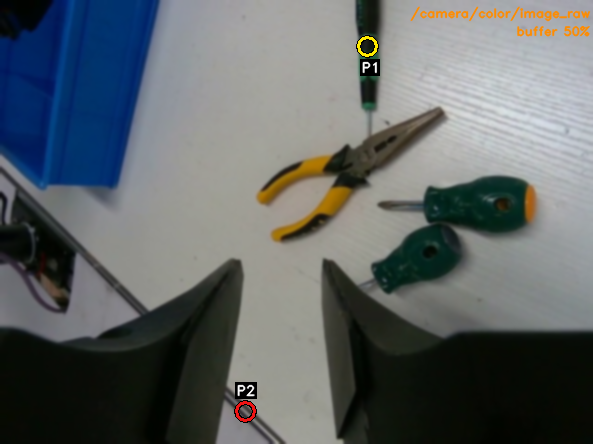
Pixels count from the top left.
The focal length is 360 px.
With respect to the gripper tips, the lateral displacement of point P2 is 4.5 cm to the left.
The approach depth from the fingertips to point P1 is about 18.4 cm.
